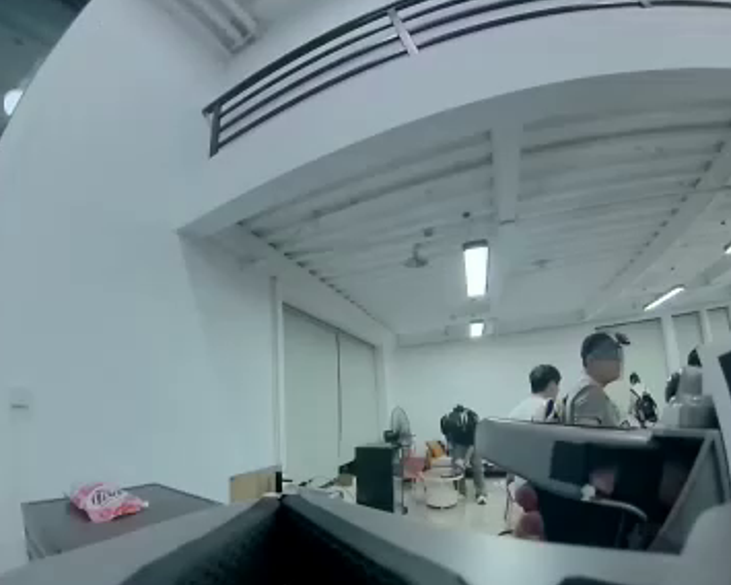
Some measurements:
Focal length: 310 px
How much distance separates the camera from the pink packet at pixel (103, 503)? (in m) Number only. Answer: 0.60
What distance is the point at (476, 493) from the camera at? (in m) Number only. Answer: 4.18
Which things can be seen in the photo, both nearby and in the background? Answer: A pink packet, people, a standing fan, ceiling lights, a railing, a dark cabinet
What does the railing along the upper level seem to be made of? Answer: Dark painted metal
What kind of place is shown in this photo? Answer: It is a large white-walled indoor room, like a workshop or lab, with an upper level above part of it.
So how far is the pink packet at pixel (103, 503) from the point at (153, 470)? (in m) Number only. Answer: 0.74
